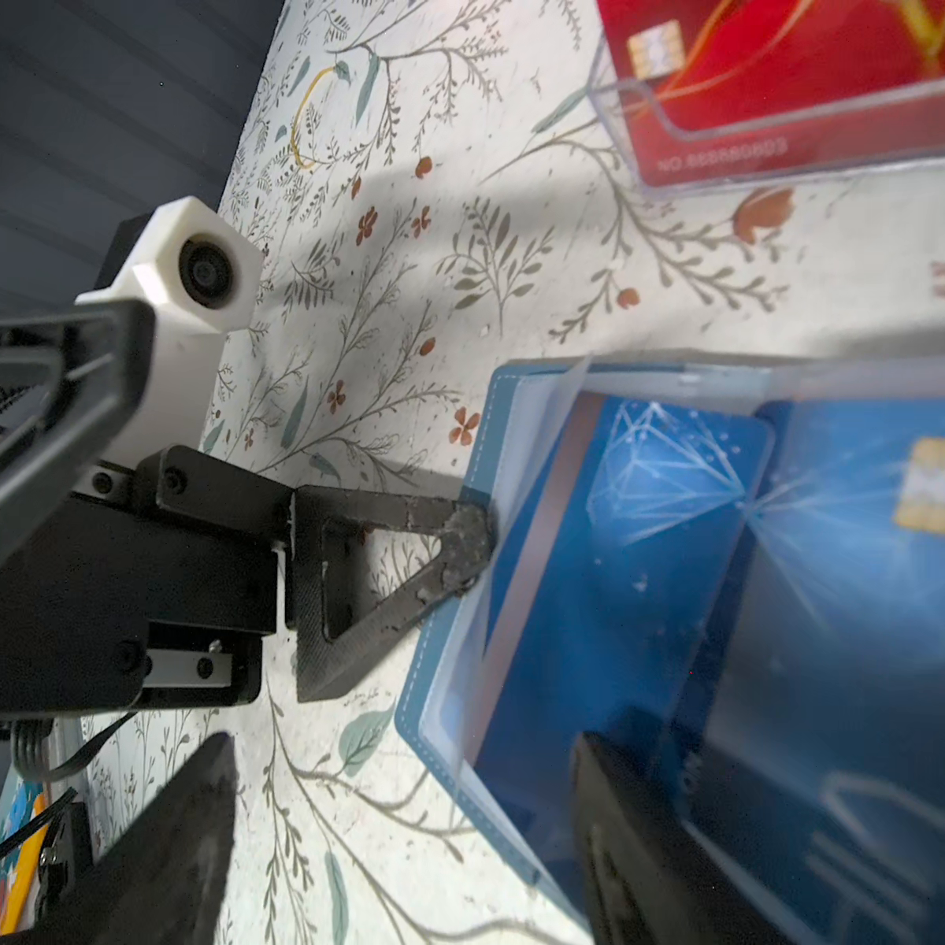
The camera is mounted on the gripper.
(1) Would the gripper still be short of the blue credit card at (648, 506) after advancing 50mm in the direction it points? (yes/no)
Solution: No
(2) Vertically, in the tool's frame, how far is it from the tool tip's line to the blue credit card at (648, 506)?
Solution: Up 37mm
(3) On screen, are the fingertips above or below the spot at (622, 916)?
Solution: Above
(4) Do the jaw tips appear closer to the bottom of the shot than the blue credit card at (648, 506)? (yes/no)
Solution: Yes
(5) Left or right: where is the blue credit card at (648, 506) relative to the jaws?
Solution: Right
